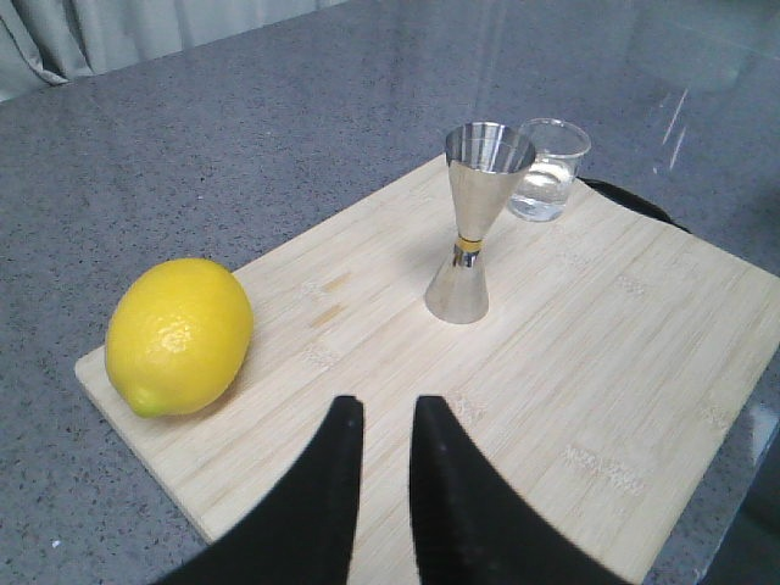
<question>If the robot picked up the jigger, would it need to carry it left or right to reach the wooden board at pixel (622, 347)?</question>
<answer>right</answer>
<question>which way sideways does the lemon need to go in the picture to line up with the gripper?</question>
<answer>right</answer>
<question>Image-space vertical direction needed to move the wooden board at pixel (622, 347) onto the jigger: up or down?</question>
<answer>up</answer>
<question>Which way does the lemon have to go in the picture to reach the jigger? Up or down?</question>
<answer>up</answer>
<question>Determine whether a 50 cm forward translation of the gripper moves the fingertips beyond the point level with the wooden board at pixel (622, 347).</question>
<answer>yep</answer>
